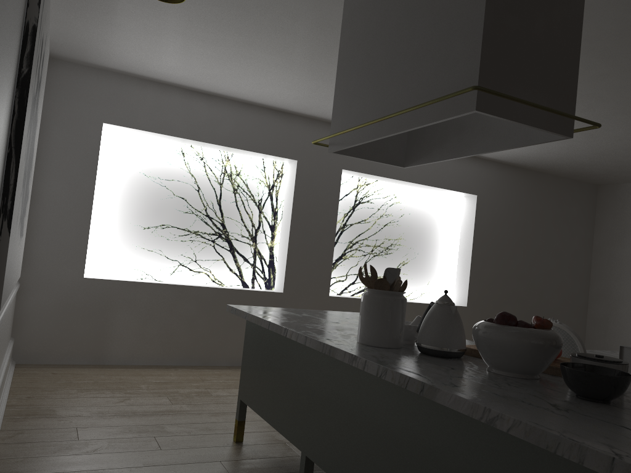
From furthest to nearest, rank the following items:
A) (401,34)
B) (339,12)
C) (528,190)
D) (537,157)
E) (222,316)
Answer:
(528,190), (537,157), (222,316), (339,12), (401,34)

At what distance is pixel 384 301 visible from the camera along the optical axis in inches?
78.9

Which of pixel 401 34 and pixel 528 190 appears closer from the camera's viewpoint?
pixel 401 34

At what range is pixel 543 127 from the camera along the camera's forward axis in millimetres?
1662

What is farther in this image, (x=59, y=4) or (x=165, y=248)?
(x=165, y=248)

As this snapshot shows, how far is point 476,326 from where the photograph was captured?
5.73ft

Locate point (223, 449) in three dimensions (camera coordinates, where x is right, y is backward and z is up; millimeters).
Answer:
(-473, -2804, -1095)

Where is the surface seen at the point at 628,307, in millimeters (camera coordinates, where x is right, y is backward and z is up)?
(3741, -6536, -844)

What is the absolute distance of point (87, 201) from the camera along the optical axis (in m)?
4.38

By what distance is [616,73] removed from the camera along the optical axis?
3407mm

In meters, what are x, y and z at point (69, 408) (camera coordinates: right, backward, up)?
(-1.44, -3.21, -1.01)

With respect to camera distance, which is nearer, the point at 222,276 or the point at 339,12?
the point at 339,12

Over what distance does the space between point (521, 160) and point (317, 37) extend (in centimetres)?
360

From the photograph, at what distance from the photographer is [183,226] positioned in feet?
16.8

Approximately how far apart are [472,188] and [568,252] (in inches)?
68.3

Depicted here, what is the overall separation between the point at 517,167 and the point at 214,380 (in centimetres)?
430

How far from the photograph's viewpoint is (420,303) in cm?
584

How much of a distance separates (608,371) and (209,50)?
317 cm

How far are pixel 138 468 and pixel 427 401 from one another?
1536 millimetres

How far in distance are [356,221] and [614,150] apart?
2609 millimetres

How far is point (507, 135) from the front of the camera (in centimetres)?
196

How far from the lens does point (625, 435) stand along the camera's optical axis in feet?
3.70

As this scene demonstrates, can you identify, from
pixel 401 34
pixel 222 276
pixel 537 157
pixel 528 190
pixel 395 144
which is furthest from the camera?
pixel 528 190
